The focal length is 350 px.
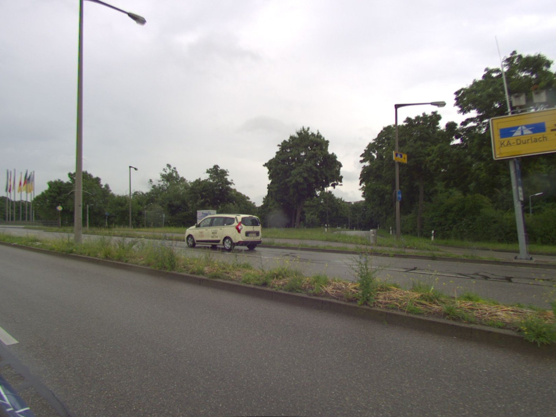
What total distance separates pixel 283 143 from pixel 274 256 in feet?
123

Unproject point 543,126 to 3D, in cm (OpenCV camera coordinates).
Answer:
(858, -258, 1144)

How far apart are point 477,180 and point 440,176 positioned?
5834 millimetres

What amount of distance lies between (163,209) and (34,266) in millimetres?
48374

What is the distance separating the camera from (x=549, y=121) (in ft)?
37.3

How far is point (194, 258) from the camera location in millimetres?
8468

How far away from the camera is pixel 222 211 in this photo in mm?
58652

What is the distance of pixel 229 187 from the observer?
5432 centimetres

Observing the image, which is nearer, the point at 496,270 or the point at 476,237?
the point at 496,270

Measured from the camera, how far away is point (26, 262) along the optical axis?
1206cm

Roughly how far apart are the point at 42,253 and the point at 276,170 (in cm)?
3545

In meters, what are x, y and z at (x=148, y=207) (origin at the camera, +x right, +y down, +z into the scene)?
(-24.96, -0.17, 66.30)

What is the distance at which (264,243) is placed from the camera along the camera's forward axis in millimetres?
14583

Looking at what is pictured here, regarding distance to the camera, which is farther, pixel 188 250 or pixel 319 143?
pixel 319 143

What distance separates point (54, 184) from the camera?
204 feet

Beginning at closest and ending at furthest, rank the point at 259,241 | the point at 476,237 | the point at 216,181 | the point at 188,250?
the point at 188,250
the point at 259,241
the point at 476,237
the point at 216,181

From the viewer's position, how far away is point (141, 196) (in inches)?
2631

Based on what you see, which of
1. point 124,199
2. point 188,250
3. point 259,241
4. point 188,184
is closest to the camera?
point 188,250

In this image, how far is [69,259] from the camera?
11805mm

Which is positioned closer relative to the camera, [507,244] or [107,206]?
[507,244]

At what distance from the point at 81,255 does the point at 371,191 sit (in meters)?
49.7

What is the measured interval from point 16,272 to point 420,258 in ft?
43.5

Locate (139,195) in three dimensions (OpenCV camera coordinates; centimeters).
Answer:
(-2690, -250, 6666)
